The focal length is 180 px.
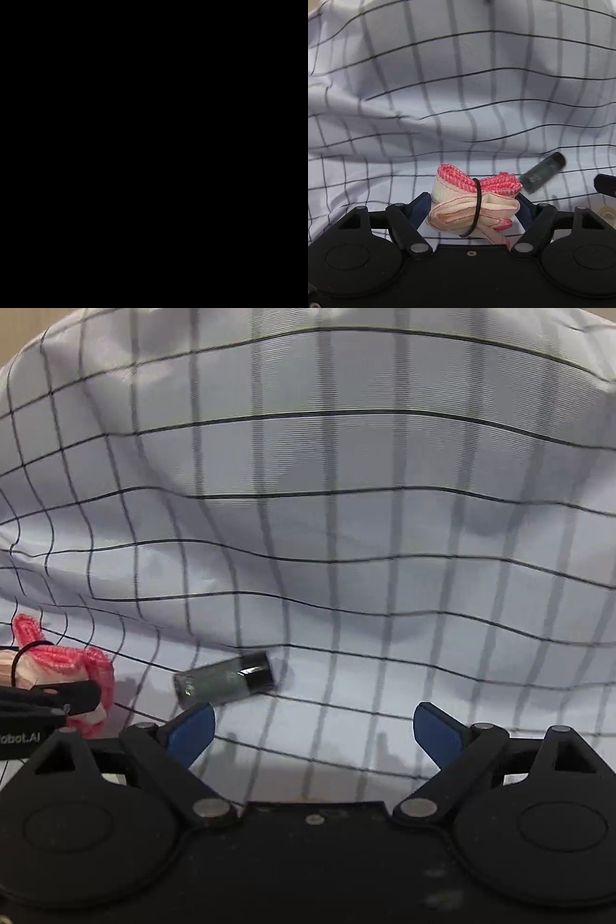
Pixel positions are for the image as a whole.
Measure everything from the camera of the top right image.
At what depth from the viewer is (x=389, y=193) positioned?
222mm

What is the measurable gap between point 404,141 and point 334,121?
89mm

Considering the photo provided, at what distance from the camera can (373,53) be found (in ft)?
0.410

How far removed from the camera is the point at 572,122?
8.58 inches

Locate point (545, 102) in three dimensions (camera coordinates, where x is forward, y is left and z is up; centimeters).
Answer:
(19.5, -10.2, 6.4)

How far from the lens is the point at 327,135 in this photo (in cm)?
16.8

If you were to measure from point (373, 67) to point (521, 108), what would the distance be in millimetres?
173

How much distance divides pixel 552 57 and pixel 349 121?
22.5cm

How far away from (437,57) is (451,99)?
0.163ft

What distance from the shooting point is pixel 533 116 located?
21.5 centimetres

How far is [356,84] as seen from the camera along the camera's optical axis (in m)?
0.140

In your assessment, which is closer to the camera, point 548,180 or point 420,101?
point 420,101

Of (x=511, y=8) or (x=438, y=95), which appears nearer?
(x=511, y=8)

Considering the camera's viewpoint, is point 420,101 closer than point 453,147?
Yes

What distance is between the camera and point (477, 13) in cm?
11.8

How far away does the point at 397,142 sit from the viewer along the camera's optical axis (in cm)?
20.4

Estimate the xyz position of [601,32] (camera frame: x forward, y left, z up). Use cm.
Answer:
(11.6, -15.5, 14.0)
